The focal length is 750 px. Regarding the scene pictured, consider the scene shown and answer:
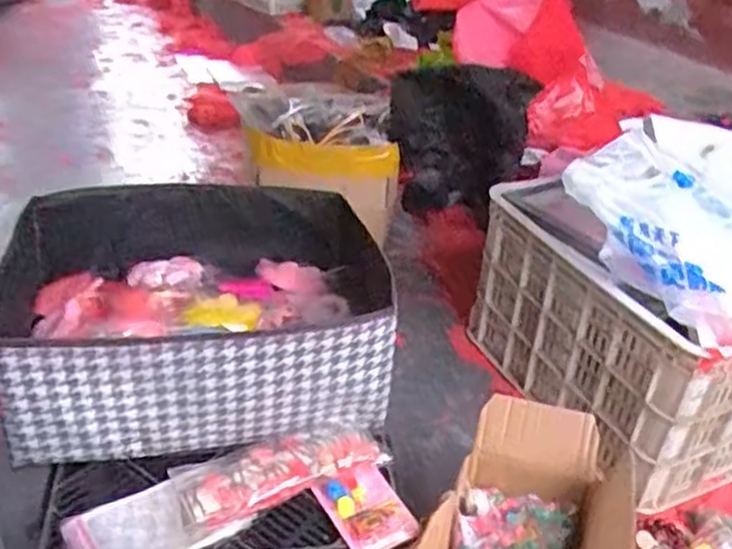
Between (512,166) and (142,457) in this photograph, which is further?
(512,166)

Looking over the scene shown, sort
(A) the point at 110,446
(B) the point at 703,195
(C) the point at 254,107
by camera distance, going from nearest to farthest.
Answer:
1. (A) the point at 110,446
2. (B) the point at 703,195
3. (C) the point at 254,107

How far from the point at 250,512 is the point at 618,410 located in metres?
0.570

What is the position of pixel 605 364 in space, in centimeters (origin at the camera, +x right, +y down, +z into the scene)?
(34.9, 13.1, 107.5)

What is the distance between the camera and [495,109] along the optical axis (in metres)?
1.542

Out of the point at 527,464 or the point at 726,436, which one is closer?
the point at 527,464

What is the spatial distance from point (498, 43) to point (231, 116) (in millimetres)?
761

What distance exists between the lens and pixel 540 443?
0.888 meters

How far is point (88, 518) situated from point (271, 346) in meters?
0.255

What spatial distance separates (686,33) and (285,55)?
4.630 ft

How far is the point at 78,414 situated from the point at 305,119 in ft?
2.851

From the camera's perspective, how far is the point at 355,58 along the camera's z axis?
7.581ft

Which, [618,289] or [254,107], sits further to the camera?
[254,107]

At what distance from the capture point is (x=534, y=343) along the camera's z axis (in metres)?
1.235

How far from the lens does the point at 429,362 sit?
132.8cm

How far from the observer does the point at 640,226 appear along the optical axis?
38.15 inches

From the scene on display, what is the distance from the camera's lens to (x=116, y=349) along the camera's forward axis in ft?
2.420

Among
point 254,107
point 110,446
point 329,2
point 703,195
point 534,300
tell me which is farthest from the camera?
point 329,2

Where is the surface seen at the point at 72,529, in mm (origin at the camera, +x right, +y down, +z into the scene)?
(-291, 254, 765)

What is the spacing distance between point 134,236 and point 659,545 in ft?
2.774

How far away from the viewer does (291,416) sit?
33.75 inches

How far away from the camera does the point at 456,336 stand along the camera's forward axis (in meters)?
1.355

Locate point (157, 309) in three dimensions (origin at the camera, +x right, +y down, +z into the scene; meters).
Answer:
(-0.258, 0.043, 0.949)
